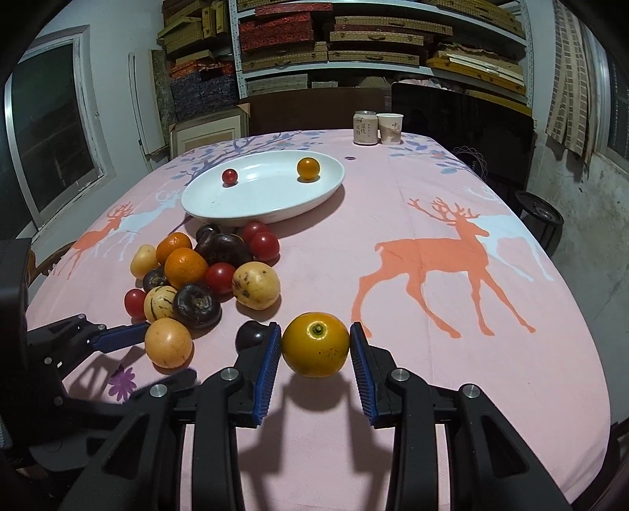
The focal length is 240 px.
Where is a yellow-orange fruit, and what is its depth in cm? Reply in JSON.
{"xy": [315, 344], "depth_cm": 10.5}
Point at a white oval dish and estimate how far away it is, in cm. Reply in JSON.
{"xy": [205, 204], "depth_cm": 34.4}
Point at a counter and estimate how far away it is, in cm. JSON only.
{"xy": [433, 374], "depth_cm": 14.7}
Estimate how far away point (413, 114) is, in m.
1.064
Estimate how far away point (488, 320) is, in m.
0.170
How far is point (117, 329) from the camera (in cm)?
14.1
